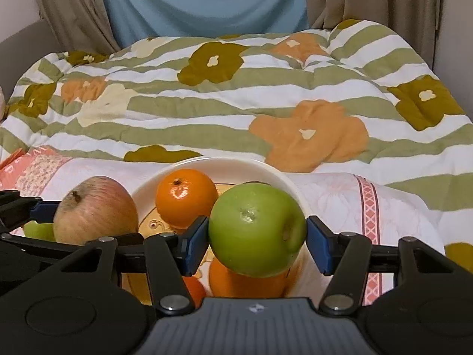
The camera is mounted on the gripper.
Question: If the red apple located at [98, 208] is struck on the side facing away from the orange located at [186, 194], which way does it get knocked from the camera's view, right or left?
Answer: right

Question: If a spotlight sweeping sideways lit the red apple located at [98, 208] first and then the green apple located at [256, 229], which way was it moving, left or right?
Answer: right

